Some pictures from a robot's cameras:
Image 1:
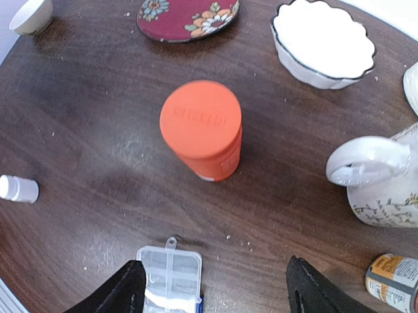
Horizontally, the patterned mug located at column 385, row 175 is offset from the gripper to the right.
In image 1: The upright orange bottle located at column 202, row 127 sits 8.2 centimeters from the gripper's fingertips.
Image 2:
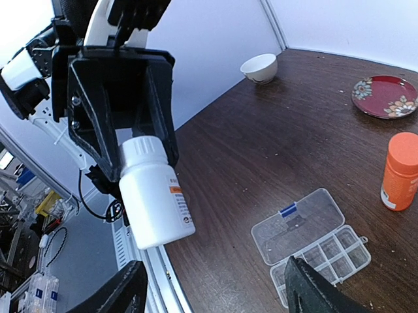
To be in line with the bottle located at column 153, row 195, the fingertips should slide 2.9 centimeters to the left.
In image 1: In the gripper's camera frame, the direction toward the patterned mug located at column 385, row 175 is up.
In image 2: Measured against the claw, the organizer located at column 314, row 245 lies right.
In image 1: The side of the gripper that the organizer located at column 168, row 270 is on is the left.
